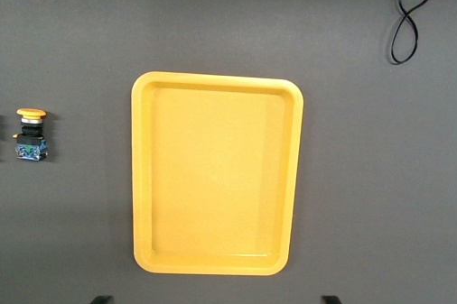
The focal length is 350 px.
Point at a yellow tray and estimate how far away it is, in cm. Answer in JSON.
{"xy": [143, 175], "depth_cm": 56.7}
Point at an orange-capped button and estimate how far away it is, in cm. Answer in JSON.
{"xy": [31, 135], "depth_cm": 54.8}
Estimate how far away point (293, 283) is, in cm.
65.5
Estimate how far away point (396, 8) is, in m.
0.547
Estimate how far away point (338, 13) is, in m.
0.544
